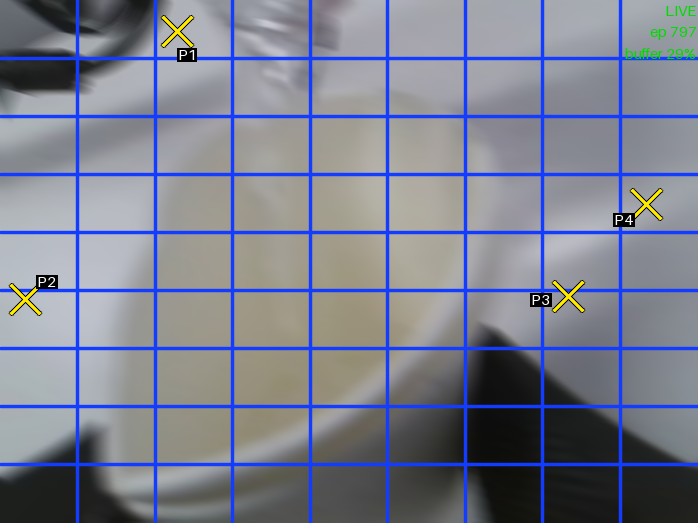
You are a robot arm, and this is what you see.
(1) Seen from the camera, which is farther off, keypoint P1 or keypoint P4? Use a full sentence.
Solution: Of the two, keypoint P1 and keypoint P4, the farther is keypoint P1.
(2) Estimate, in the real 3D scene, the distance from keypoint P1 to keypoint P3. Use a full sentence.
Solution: Keypoint P1 and keypoint P3 sit about 503mm from each other.
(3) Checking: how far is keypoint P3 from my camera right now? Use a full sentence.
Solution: Keypoint P3 sits 220mm from the camera.
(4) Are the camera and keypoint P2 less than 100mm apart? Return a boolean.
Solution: False
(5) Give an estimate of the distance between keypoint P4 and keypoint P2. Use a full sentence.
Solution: The straight-line distance between keypoint P4 and keypoint P2 is 326mm.
